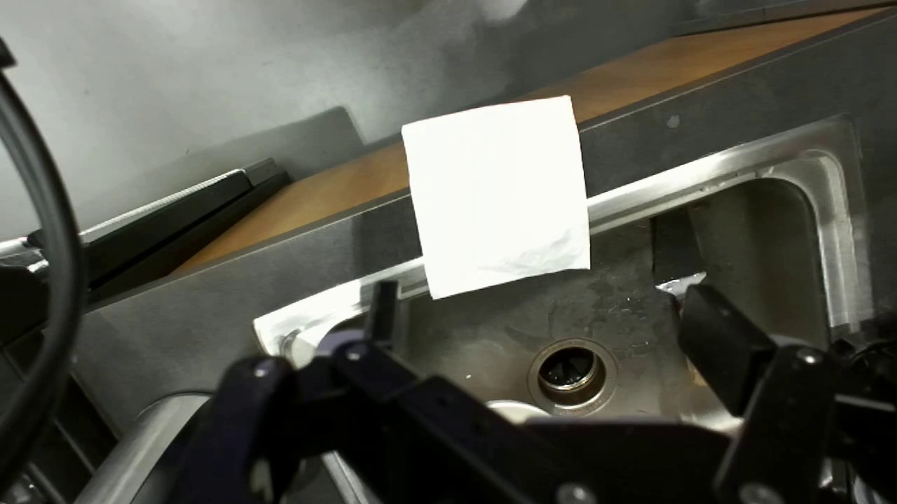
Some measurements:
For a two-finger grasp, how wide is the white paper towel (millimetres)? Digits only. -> 144
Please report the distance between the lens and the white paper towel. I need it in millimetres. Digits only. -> 431
